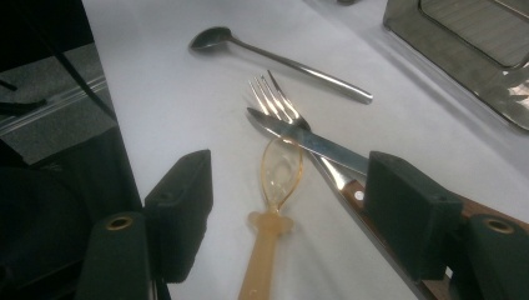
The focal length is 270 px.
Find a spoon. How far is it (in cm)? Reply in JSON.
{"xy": [281, 163], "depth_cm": 19.0}
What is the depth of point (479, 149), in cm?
17.9
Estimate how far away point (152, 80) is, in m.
0.25
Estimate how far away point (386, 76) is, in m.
0.22
